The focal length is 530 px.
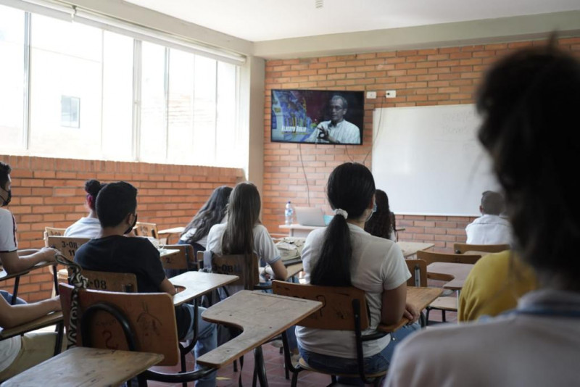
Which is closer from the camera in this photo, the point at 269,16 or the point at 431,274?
the point at 431,274

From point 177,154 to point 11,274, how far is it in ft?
12.8

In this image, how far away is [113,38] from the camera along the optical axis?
5926 millimetres

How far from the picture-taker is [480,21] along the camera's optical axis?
20.5 ft

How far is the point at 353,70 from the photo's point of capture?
23.4 ft

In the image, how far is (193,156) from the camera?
704 cm

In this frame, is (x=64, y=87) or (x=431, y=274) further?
(x=64, y=87)

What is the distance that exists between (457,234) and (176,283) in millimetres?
4971

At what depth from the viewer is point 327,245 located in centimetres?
211

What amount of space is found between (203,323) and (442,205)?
4.59 meters

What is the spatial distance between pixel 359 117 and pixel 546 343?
255 inches

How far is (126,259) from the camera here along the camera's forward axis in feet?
7.29

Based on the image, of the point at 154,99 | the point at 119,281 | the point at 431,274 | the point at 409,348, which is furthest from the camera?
the point at 154,99

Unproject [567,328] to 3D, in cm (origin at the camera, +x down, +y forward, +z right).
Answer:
(14, 54, 28)

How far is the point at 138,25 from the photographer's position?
608 centimetres

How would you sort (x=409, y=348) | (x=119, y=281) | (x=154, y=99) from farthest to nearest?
(x=154, y=99)
(x=119, y=281)
(x=409, y=348)

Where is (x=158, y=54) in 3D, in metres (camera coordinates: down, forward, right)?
(-1.70, 6.49, -1.61)

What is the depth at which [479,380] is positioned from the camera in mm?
565

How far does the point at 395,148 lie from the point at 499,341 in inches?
253

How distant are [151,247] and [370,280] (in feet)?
3.08

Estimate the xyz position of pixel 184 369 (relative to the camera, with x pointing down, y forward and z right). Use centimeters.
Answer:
(93, 279, -56)

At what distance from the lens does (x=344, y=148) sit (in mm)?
7180

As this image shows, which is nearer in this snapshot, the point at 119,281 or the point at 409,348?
the point at 409,348
